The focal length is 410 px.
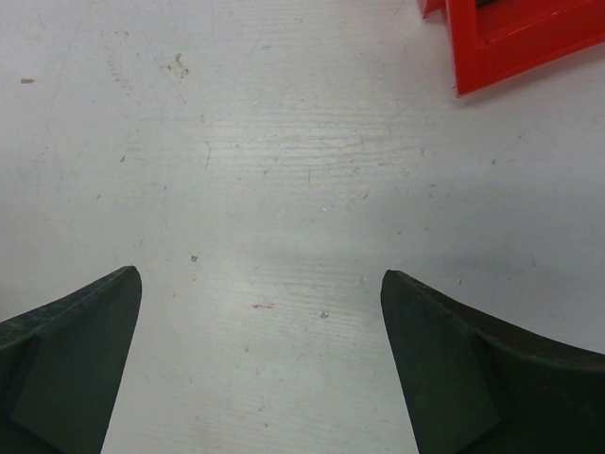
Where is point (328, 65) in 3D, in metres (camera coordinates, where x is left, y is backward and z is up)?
(-0.015, -0.245, 0.096)

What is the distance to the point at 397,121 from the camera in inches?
9.49

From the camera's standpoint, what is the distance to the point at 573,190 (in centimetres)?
22.7

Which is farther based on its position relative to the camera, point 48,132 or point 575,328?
point 48,132

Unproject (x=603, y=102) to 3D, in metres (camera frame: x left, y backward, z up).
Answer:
(-0.153, -0.221, 0.064)

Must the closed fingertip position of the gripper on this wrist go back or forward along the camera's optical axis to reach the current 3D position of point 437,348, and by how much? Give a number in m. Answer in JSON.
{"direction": "back", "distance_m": 0.044}

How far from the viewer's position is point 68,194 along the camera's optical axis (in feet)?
0.952

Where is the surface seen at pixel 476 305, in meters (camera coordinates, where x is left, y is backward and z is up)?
(-0.099, -0.243, -0.045)

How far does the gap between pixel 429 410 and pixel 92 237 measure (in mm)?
263

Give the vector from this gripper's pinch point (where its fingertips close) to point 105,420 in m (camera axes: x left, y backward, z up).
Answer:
(0.041, 0.036, -0.038)

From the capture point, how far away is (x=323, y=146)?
250mm

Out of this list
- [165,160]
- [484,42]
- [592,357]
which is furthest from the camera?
[165,160]

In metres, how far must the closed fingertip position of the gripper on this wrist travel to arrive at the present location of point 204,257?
0.135

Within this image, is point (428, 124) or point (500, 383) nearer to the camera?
point (500, 383)

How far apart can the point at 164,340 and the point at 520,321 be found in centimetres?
22.7

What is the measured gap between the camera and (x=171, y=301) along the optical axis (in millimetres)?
282

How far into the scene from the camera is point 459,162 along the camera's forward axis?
0.237m

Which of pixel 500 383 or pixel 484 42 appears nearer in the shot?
pixel 500 383

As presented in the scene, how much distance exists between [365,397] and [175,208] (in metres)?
0.174

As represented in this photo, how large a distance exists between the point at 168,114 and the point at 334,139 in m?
0.112

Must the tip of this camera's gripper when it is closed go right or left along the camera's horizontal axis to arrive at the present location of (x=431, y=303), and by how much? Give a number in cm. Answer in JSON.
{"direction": "right", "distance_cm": 4.9}

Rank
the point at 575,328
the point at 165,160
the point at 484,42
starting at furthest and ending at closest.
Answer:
the point at 165,160
the point at 575,328
the point at 484,42

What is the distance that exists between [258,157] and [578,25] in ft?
0.557

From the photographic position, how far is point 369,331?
256 mm

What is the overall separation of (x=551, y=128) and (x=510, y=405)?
19.7 cm

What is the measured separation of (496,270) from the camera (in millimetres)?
239

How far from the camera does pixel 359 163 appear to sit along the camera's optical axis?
0.247 m
